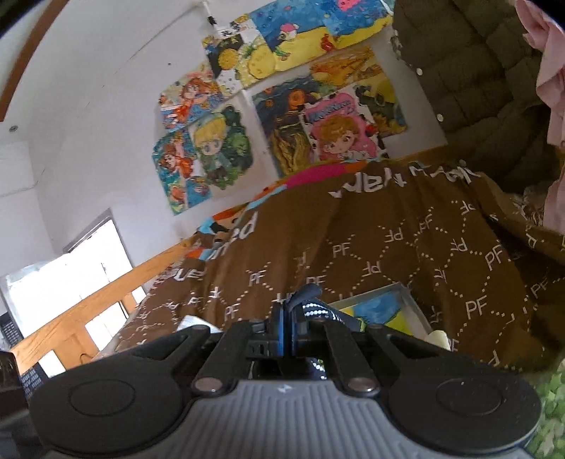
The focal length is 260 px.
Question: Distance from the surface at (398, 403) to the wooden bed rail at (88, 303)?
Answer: 69.8 centimeters.

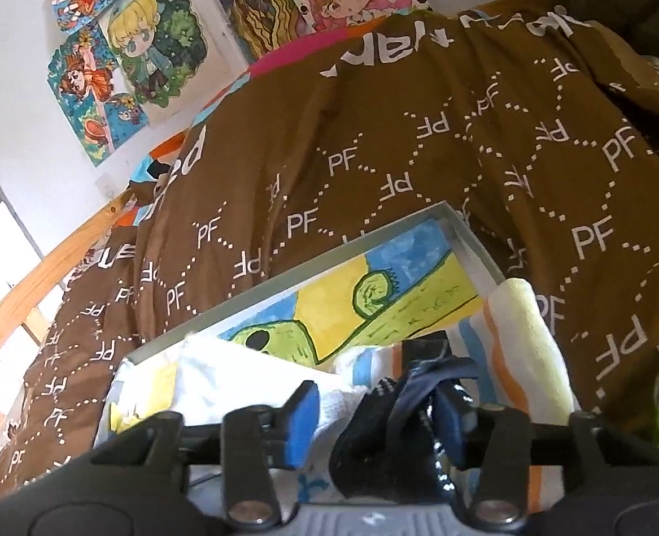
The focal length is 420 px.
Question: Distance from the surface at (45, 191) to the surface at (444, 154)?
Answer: 130.4 centimeters.

